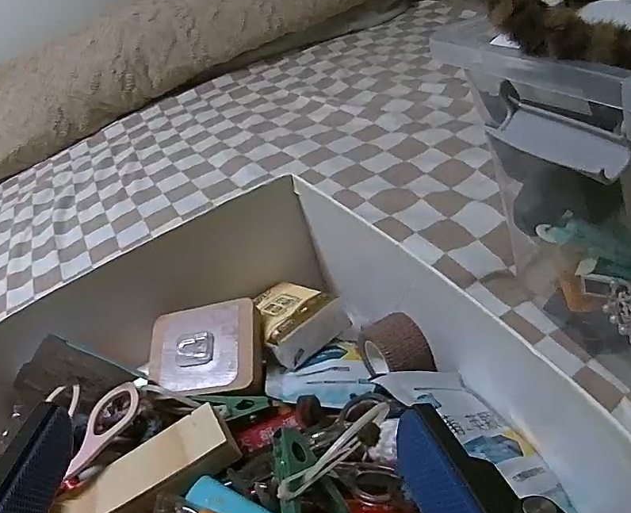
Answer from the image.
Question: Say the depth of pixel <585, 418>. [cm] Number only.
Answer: 15.0

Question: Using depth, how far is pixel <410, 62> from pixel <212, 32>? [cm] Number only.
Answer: 38.5

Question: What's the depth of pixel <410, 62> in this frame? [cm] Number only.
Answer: 77.6

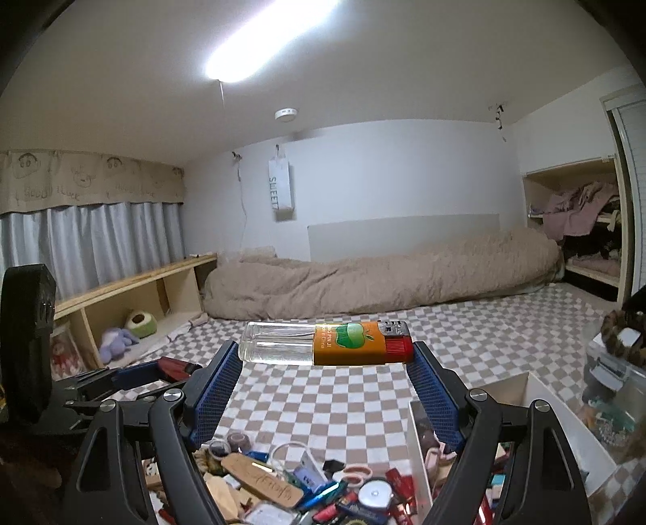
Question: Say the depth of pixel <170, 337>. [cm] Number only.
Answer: 91.9

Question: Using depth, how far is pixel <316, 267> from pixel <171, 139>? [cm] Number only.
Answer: 102.7

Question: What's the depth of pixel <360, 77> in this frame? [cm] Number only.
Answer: 74.0

